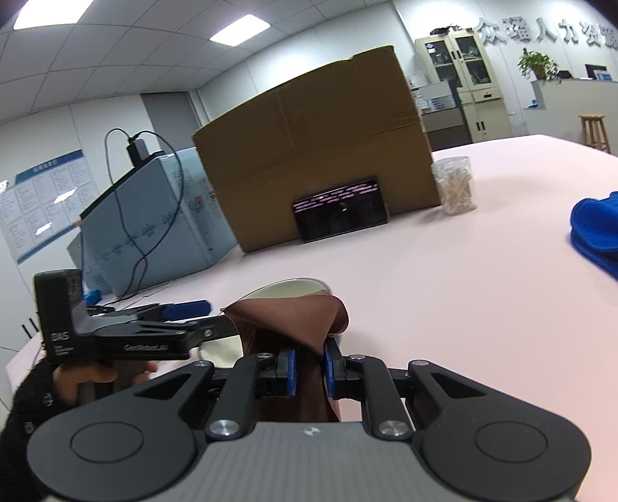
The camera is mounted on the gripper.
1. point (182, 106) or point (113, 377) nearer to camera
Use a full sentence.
Between point (113, 377) and point (182, 106), the nearer to the camera turns out to be point (113, 377).
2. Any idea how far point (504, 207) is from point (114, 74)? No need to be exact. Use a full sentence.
The distance separating point (504, 207) and point (114, 74) is roughly 3565 millimeters.
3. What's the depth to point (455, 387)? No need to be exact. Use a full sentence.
From where the picture was taken, point (455, 387) is about 73 millimeters away.
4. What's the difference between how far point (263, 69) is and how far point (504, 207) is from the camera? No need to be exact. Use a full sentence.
From the viewpoint, point (263, 69) is farther than point (504, 207) by approximately 3131 millimeters.
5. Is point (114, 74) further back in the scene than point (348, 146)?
yep
